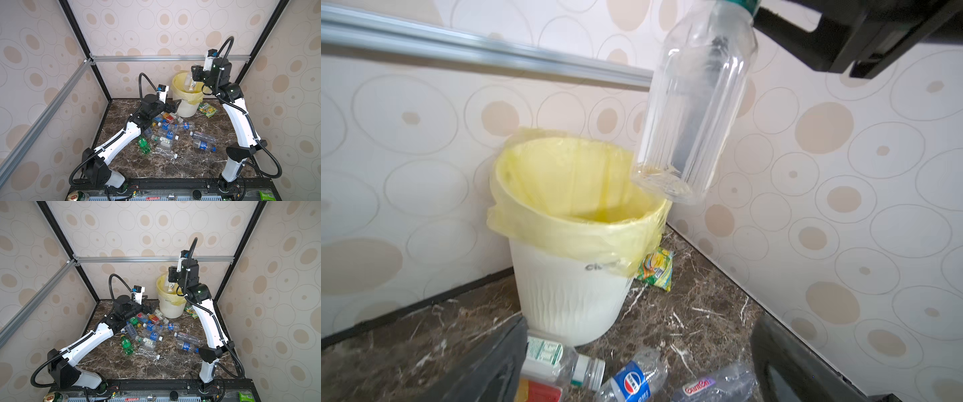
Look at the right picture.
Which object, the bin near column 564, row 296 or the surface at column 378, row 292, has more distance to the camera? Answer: the surface at column 378, row 292
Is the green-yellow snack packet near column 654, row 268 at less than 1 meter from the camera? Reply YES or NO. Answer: YES
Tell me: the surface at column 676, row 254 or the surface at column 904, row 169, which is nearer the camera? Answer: the surface at column 904, row 169
